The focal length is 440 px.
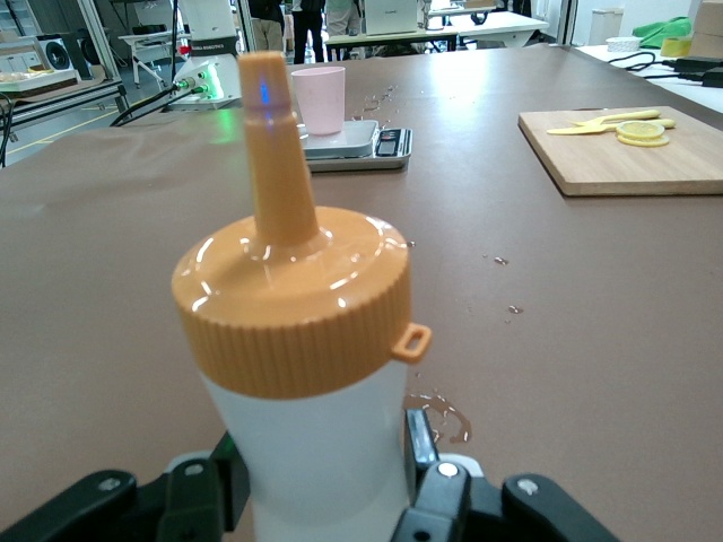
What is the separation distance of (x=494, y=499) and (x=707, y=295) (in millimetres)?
307

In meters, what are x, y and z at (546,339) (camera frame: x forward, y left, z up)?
(0.294, -0.123, -0.045)

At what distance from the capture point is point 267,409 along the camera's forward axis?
86 millimetres

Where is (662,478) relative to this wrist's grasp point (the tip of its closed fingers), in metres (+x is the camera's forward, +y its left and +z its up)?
(0.043, -0.153, -0.038)

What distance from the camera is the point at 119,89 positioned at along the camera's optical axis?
1.88 m

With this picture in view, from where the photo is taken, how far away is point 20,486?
231mm

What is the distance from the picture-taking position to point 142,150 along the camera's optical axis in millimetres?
787

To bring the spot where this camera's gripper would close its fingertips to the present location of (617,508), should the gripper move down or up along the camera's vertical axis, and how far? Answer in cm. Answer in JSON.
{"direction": "down", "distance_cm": 4.8}

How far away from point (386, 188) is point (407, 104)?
47.3cm

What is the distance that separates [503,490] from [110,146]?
0.95 meters

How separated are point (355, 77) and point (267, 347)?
136.2cm

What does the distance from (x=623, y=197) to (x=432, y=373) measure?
0.34m

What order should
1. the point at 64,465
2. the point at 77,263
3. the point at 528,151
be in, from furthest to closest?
the point at 528,151 > the point at 77,263 > the point at 64,465

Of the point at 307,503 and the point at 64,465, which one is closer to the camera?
the point at 307,503

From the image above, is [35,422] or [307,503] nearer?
[307,503]

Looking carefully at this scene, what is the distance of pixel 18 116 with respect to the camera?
4.691ft

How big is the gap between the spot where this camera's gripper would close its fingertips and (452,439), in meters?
0.10

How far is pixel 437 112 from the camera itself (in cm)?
85.6

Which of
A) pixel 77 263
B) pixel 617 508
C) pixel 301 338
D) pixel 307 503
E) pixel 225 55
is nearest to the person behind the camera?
pixel 301 338

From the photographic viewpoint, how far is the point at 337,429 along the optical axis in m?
0.09

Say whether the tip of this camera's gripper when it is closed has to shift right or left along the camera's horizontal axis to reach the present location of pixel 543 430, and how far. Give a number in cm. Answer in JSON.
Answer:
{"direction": "right", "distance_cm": 10.8}

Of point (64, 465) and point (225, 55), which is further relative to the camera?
point (225, 55)

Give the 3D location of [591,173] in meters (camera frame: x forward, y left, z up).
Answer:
(0.493, -0.258, 0.113)

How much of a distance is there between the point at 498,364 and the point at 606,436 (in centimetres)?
7.1

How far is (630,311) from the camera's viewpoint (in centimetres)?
31.1

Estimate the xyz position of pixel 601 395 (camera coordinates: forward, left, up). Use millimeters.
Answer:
(251, -137, -71)

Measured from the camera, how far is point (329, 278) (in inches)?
3.23
